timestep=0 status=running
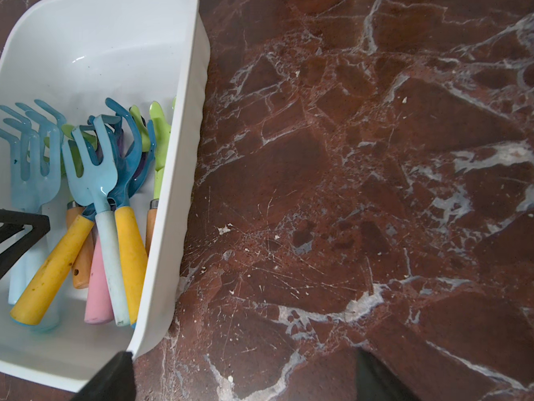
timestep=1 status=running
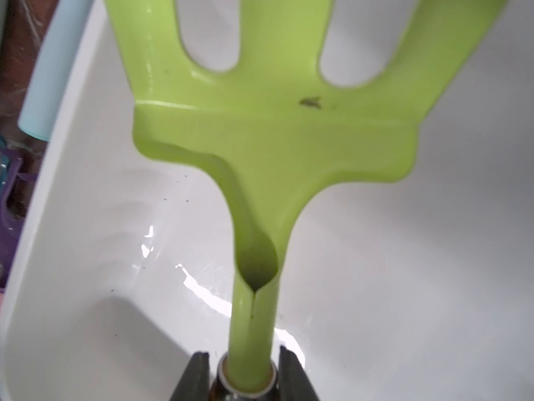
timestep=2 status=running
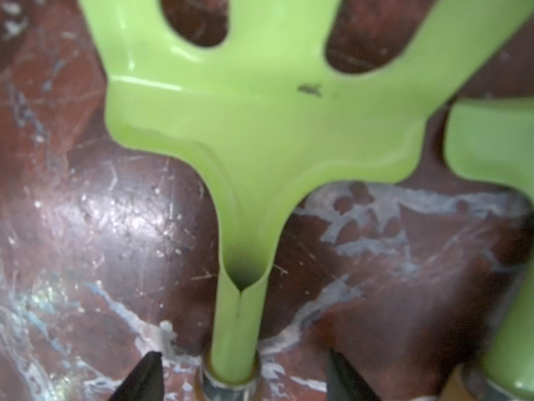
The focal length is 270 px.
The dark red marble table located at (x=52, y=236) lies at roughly 0.077 m from the camera.
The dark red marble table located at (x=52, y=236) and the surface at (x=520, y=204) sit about 0.134 m from each other.
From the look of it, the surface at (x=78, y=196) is 0.073 m from the camera.
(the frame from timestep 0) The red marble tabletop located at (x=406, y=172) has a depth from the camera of 0.241 m.
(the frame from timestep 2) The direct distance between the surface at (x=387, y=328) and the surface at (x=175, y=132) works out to 0.088 m.
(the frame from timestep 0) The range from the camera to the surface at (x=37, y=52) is 0.316 m.
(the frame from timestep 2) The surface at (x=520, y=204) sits 0.079 m from the camera.
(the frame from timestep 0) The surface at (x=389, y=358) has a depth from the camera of 0.209 m.
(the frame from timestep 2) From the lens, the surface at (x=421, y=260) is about 0.084 m away.
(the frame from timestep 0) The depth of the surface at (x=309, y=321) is 0.226 m.
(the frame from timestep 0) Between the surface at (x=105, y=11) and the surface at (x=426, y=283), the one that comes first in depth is the surface at (x=426, y=283).
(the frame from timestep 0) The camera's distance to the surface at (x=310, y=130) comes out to 0.268 m.
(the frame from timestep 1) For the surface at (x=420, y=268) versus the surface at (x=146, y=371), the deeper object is the surface at (x=146, y=371).
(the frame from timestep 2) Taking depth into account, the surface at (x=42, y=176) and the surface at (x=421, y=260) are 0.111 m apart.
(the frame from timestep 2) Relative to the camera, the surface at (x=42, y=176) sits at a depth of 0.070 m.
